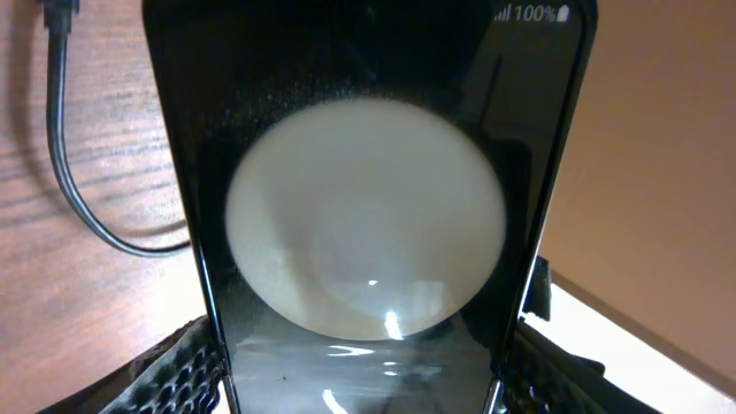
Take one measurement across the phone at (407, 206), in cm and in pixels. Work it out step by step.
Physical span: about 7.1 cm
Edge pixels: (184, 206), (546, 206)
Apparent span = 546 - 184 = 362 px
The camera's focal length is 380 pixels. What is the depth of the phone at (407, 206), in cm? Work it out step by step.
Distance from the camera = focal length * physical span / apparent span = 380 * 7.1 / 362 = 7.5 cm
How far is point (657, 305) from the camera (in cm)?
76.1
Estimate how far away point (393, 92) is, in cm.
6.4
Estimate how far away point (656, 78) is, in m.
0.64
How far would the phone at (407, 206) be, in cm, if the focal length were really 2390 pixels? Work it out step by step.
Distance from the camera = focal length * physical span / apparent span = 2390 * 7.1 / 362 = 46.9 cm
